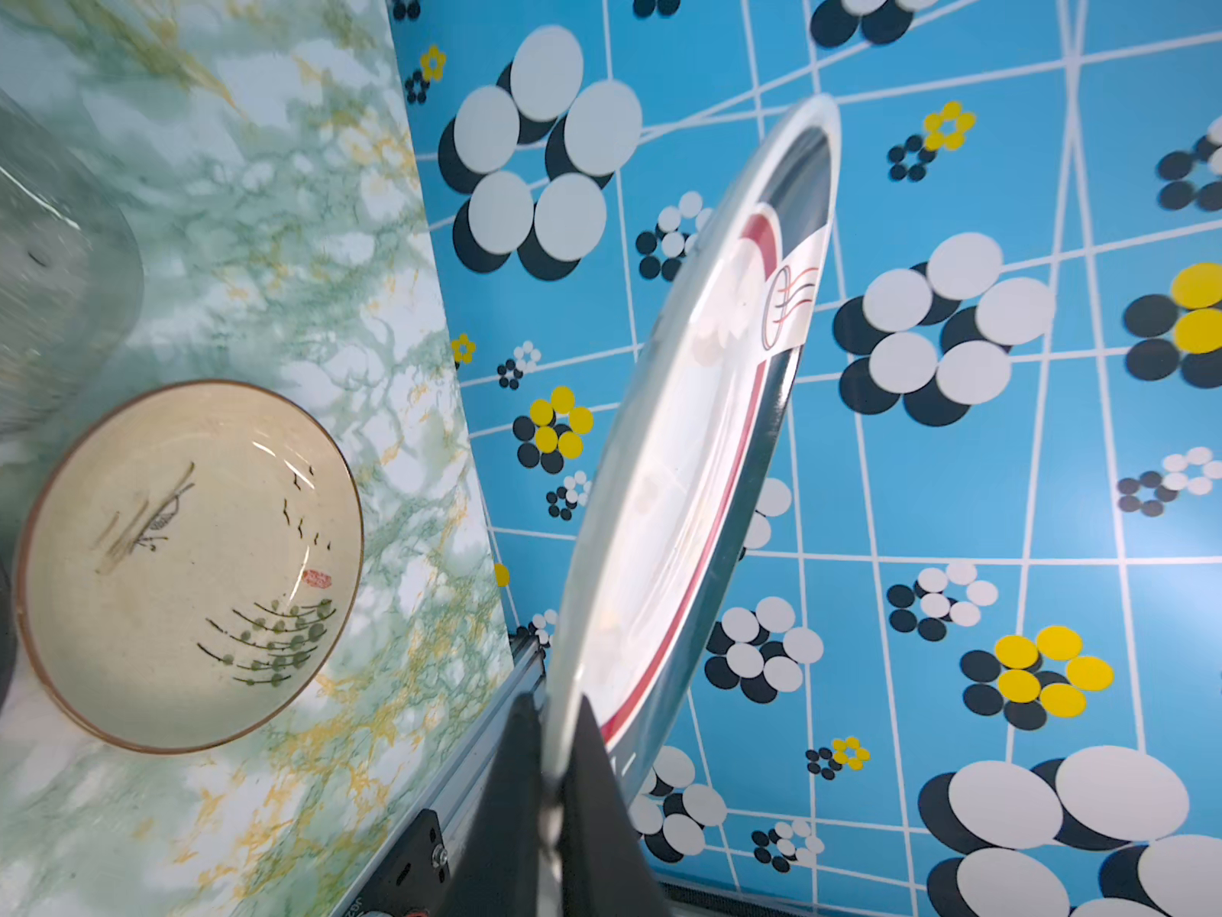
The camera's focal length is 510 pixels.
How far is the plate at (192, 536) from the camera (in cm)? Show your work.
Physical size: about 17.0 cm
Edges: (47, 485), (331, 647)
Apparent size = sqrt((331 - 47)^2 + (647 - 485)^2) = 327 px
Depth = focal length * physical size / apparent size = 510 * 17.0 / 327 = 26.5 cm
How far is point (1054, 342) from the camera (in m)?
0.387
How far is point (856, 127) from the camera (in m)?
0.418
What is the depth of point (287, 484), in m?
0.335
